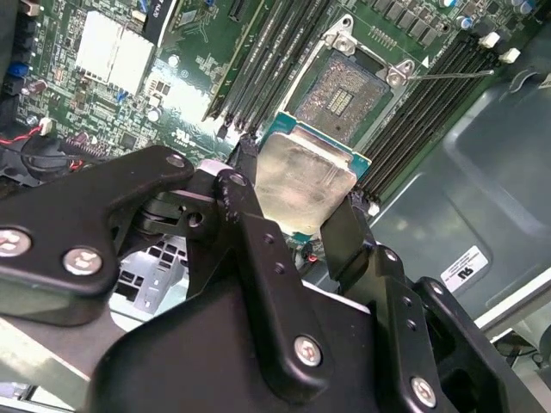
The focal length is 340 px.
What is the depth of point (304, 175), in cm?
14.2
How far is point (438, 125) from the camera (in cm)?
27.0
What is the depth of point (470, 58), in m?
0.242
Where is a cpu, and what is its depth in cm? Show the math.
Position in the image: (303, 176)
Opposite edges: (258, 156), (339, 202)
Apparent size = sqrt((339 - 258)^2 + (202 - 156)^2) = 93 px
Actual size: about 4.1 cm
Distance = focal length * actual size / apparent size = 340 * 4.1 / 93 = 15.0 cm
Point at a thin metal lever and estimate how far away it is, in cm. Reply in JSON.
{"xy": [449, 75], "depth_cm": 24.6}
